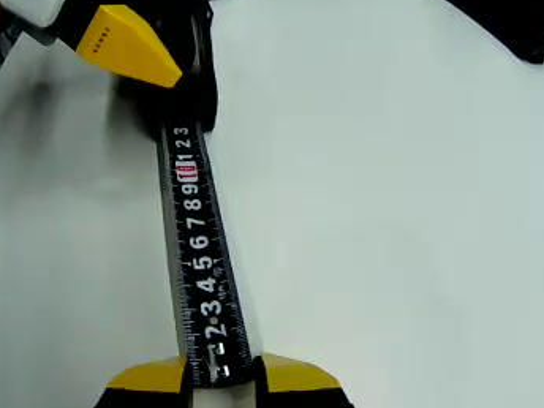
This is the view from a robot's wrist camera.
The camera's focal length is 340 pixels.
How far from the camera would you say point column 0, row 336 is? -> 4.4 inches.
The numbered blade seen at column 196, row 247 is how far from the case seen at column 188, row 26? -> 4.1 inches.
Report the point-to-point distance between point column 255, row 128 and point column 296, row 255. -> 3.2 inches.
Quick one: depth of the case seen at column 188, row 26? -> 5.6 inches.
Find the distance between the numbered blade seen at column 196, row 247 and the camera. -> 5.3 inches.
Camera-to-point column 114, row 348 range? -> 4.7 inches.
